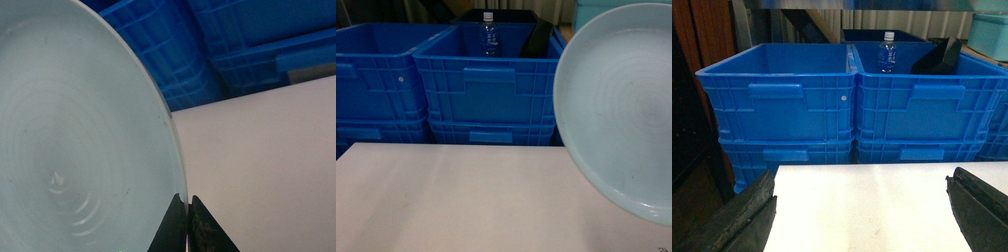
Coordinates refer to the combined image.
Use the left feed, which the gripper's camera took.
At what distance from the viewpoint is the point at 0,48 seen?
13.8 cm

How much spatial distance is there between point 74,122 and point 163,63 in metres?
0.301

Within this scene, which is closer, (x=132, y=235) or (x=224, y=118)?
(x=132, y=235)

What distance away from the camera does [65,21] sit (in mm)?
115

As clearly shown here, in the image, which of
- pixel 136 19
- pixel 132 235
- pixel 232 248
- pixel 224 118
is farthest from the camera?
pixel 224 118

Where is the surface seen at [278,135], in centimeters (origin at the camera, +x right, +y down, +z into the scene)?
(15.3, 1.3, 36.7)

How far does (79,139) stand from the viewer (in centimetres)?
13.1

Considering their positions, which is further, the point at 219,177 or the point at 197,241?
the point at 219,177

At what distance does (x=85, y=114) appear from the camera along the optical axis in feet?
0.417

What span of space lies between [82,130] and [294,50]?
0.358 m

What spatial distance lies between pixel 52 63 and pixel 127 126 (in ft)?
0.169

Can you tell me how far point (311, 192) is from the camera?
0.303 m

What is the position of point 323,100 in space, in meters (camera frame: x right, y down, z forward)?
(0.211, -0.034, 0.364)

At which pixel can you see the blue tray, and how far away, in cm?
(166, 53), 39.8 cm

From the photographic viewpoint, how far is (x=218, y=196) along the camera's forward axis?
0.352 meters

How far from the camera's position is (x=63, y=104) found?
132 millimetres

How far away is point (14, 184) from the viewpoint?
0.166 m

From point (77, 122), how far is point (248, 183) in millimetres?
274
